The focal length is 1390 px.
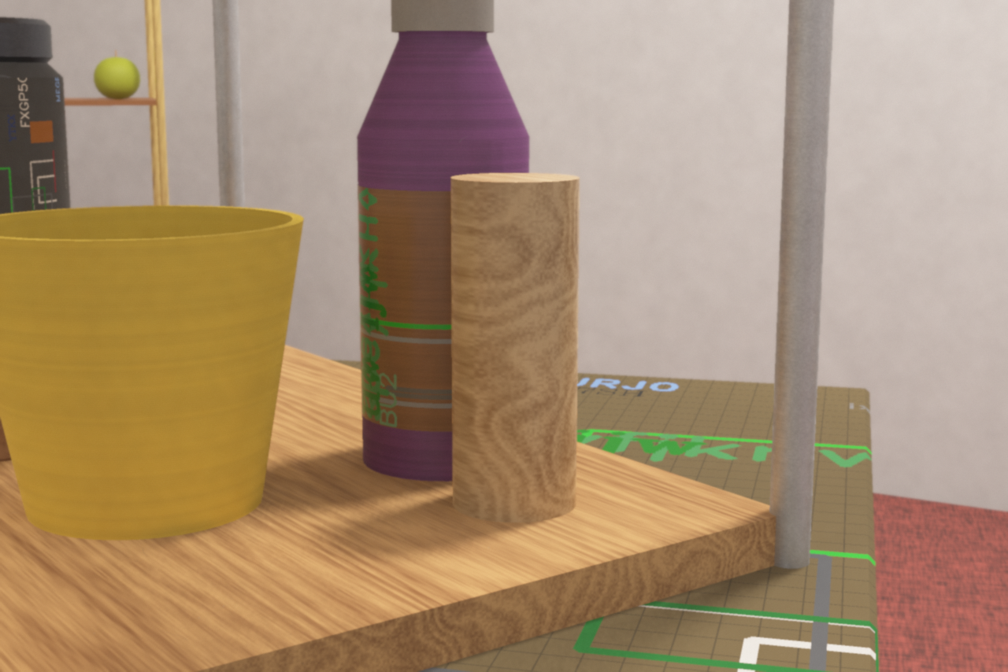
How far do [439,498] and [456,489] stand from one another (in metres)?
0.01

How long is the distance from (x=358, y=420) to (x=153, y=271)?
0.15 metres

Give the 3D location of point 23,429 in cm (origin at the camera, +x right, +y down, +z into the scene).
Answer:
(-12.2, 2.4, 35.1)

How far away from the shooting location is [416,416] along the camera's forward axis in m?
0.40

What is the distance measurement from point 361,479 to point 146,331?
95mm

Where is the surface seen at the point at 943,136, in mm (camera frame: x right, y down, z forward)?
(770, -350, 2427)

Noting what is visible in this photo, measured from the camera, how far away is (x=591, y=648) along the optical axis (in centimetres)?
32.1

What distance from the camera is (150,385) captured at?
1.116 ft

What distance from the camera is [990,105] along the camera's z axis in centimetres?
238.2

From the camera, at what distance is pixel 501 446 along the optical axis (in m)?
0.36

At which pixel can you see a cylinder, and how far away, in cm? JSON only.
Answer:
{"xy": [514, 345], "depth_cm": 35.8}

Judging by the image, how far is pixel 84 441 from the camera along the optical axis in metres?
0.34

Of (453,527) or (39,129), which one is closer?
(453,527)

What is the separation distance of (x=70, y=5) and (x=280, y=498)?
3220mm

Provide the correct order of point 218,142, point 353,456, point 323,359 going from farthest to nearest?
point 218,142, point 323,359, point 353,456

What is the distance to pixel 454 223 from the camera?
14.31 inches

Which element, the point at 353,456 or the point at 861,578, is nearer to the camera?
the point at 861,578

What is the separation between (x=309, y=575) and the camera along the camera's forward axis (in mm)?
328
